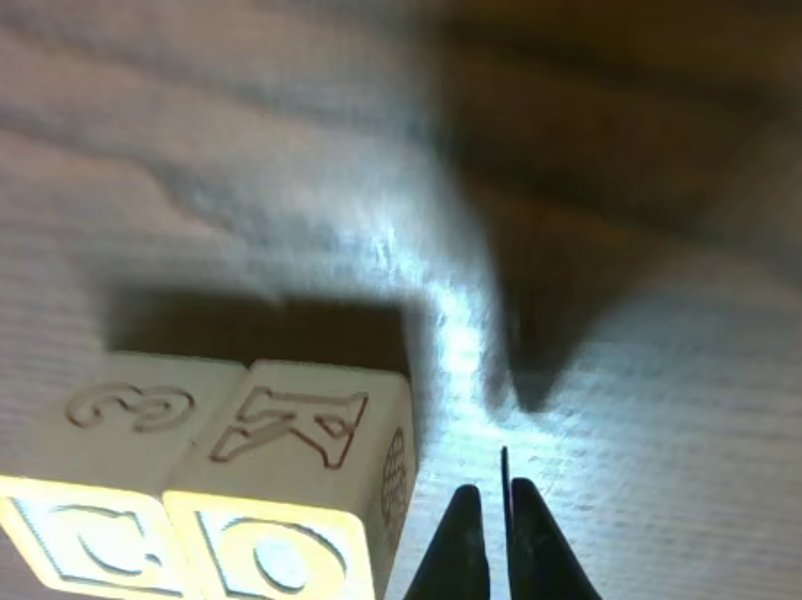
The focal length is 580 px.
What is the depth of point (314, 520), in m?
0.080
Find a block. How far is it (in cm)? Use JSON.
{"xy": [70, 495], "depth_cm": 8.4}
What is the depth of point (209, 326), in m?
0.103
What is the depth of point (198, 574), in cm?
9.0
